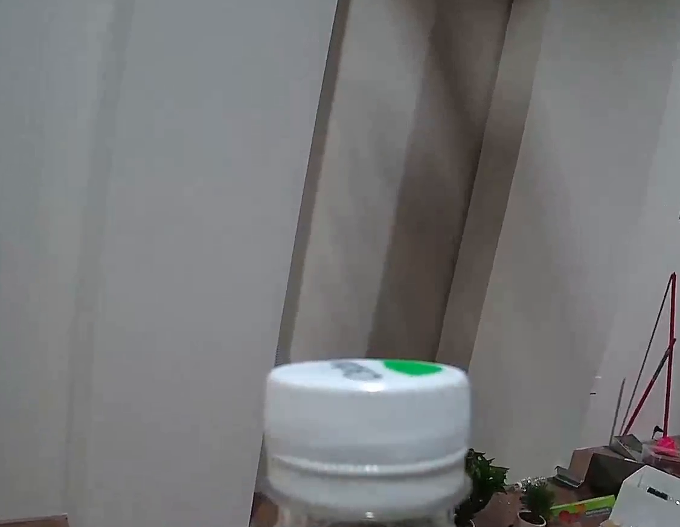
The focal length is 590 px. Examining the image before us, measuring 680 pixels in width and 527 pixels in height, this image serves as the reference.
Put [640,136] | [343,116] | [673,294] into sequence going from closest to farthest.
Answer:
1. [343,116]
2. [640,136]
3. [673,294]

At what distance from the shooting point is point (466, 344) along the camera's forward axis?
2132 millimetres

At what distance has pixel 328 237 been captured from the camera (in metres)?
1.921

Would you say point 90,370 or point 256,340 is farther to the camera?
point 256,340

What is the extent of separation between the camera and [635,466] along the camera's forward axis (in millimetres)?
2416

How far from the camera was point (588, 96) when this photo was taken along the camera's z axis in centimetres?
220.7

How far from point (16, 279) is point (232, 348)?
1.845 ft

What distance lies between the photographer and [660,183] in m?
2.975

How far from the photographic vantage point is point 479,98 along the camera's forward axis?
217.2 cm

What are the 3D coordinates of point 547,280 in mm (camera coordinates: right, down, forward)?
(806, 46, 2262)

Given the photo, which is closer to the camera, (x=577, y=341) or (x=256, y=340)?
(x=256, y=340)

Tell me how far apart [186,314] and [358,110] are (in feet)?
2.795

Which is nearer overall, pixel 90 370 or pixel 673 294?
pixel 90 370

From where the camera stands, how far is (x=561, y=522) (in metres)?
2.065

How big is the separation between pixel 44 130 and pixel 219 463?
3.176 ft

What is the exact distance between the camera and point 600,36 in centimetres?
219.0

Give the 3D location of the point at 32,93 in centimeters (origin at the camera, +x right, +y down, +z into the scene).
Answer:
(-72.3, -41.2, 141.3)

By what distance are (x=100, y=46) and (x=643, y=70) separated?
2035 mm

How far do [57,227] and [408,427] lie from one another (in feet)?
5.175

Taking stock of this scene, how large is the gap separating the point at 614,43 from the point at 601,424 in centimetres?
199.4

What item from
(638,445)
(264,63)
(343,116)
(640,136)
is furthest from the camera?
(638,445)

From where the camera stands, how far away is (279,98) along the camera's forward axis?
60.76 inches

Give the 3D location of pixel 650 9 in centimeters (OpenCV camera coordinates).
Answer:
(123.7, -105.8, 233.4)
